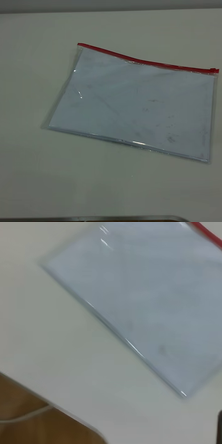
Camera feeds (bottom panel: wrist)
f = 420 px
<question>The point at (21, 397) or the bag seen at (171, 285): which one is farther away from the camera?</question>
<answer>the point at (21, 397)</answer>
<question>how far the bag seen at (171, 285) from the point at (88, 331)</question>
<answer>140 mm</answer>
<question>The point at (2, 416) closer than 3300 mm to the lens?</question>
<answer>yes</answer>
<question>Tell me the distance between the point at (74, 391) and the point at (206, 443).</question>
<answer>177 mm</answer>
<question>In three-dimensional space, how far apart are the point at (21, 397) and the point at (153, 320)?</question>
<answer>884 mm</answer>
<question>In this image, is the point at (74, 391) over 380 mm away from the camera?</question>
<answer>yes</answer>
<question>distance camera the point at (206, 443)</question>
<answer>510 mm</answer>
